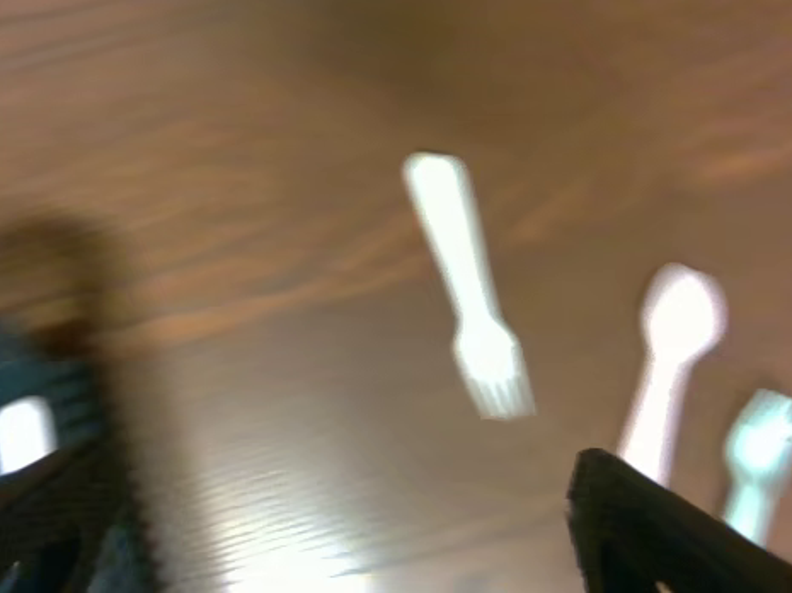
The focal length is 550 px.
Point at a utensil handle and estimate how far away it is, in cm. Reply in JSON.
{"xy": [436, 176], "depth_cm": 33.6}
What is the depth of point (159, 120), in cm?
34.5
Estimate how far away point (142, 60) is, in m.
0.35
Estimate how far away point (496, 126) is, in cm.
33.6
